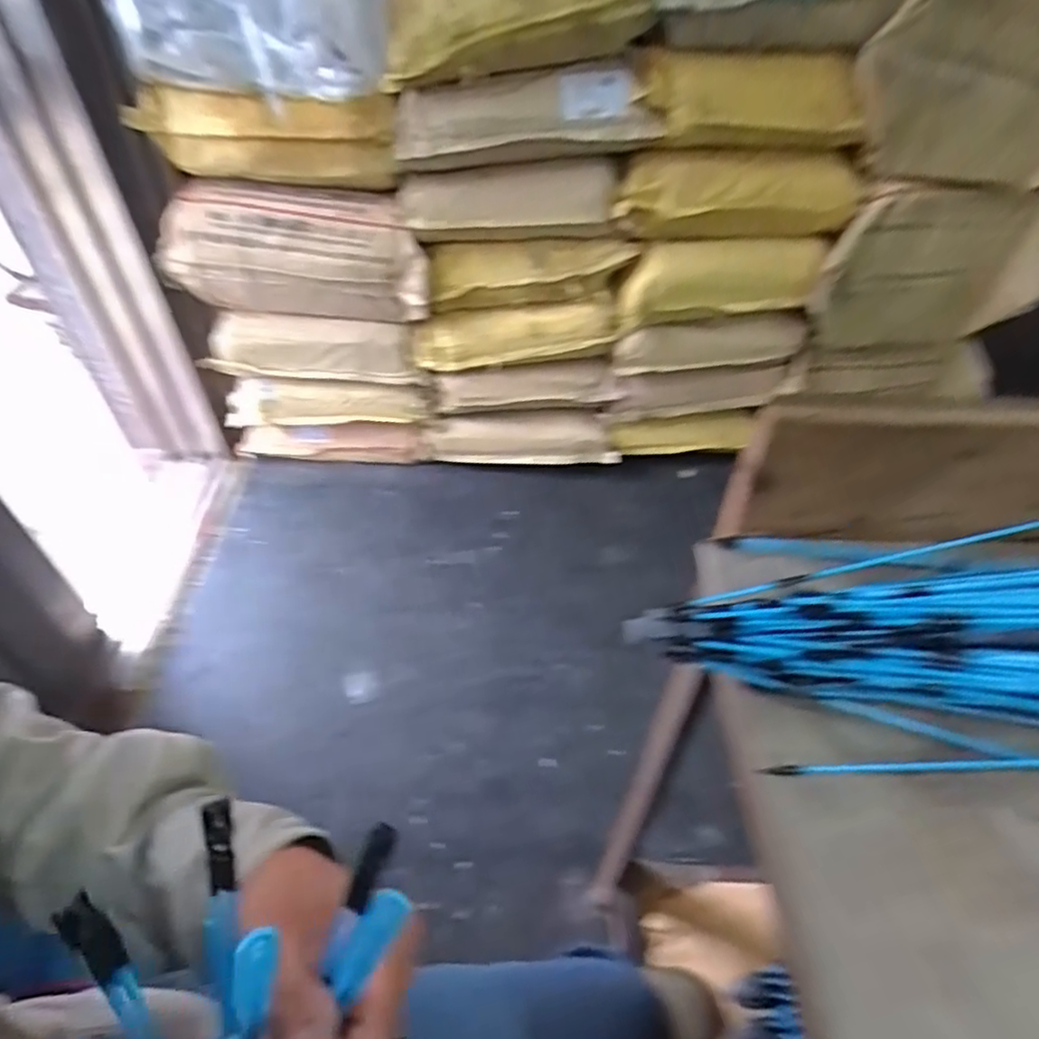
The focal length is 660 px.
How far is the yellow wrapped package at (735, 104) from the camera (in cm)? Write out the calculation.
Endpoints: (643, 98), (859, 103)
Physical span: about 35.5 cm
Span in pixels = sqrt((859 - 643)^2 + (103 - 98)^2) = 216 px
Distance from the camera = focal length * physical span / span in pixels = 660 * 35.5 / 216 = 108.5 cm
